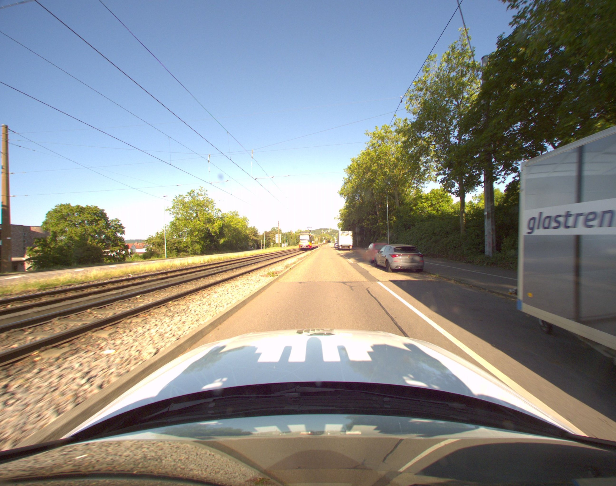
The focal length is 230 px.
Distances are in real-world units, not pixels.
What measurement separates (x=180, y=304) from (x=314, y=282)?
4.49m

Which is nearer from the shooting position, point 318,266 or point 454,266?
point 454,266

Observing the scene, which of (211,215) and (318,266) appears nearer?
(318,266)

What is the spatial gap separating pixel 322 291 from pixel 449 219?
16901 mm

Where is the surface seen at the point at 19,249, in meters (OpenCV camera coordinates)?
(-81.41, 2.18, 63.99)

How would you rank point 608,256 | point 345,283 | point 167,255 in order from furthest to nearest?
point 167,255, point 345,283, point 608,256

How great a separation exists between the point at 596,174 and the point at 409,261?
907 cm

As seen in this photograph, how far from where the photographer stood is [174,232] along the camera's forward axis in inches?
1698

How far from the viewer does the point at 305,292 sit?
23.7 ft

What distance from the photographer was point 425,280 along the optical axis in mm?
9057

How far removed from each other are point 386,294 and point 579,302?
4258mm

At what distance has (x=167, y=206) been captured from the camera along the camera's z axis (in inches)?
1747

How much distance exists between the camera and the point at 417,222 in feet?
80.6

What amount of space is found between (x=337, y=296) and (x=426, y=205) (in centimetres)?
2638

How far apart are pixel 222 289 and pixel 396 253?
8.10m

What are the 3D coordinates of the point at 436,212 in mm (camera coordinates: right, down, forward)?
(17194, -4028, 31862)

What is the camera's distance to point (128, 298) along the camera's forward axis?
6381 mm

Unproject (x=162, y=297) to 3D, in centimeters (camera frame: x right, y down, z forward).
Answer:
(-426, 157, 655)

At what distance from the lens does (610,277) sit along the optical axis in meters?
2.26

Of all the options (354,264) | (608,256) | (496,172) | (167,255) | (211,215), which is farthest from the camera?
(211,215)

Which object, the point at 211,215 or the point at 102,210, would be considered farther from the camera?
the point at 211,215

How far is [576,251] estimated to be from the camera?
8.42 ft

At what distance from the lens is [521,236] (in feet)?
11.0
